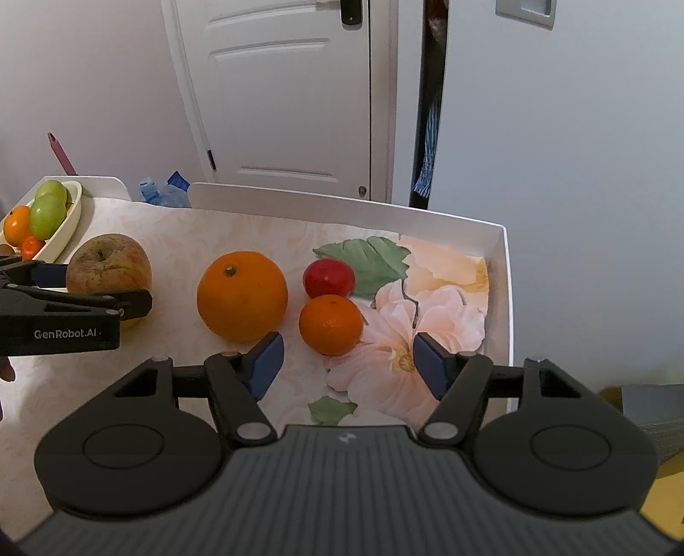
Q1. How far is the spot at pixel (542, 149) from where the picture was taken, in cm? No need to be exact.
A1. around 23 cm

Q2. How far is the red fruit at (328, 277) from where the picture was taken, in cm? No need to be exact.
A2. around 20 cm

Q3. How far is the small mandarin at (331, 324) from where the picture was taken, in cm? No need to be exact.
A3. around 18 cm

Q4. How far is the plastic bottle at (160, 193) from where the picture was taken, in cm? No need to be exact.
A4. around 92 cm

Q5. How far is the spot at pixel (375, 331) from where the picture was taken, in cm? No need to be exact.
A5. around 20 cm

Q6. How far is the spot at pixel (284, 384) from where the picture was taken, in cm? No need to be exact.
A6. around 18 cm

